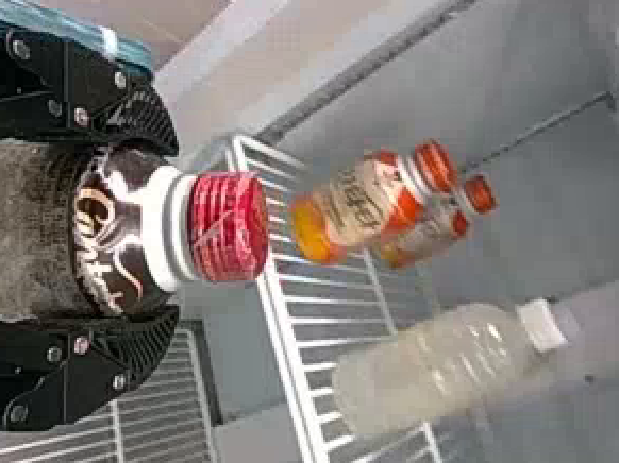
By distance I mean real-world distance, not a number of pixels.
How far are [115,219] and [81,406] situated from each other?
2.19 inches

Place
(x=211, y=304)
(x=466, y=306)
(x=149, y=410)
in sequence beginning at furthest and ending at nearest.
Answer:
1. (x=211, y=304)
2. (x=149, y=410)
3. (x=466, y=306)

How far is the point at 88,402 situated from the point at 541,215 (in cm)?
53.8

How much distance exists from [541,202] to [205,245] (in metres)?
0.500

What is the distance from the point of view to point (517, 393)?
53.0 cm

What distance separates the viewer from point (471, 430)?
1.759ft

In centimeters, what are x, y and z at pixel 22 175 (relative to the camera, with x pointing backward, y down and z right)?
(-15.0, -1.8, -9.2)

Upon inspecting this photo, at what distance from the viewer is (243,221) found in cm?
15.7

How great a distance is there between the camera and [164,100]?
1.112 feet

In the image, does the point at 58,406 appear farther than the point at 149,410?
No

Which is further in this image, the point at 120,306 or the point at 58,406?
the point at 120,306

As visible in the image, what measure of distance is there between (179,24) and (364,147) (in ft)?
2.787

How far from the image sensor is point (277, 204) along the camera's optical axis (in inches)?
15.41

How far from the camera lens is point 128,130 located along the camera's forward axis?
0.156 metres

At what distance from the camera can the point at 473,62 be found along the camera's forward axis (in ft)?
1.281

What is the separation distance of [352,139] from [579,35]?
8.69 inches

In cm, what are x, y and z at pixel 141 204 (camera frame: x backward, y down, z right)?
(-15.4, -0.9, -5.5)

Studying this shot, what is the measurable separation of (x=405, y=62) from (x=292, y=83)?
93 millimetres

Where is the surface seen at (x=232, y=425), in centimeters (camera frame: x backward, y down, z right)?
(-75.5, 31.6, -12.4)

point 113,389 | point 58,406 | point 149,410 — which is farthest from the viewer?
point 149,410

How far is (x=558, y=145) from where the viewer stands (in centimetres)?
53.7

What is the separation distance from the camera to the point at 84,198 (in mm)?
144

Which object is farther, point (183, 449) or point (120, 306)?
point (183, 449)
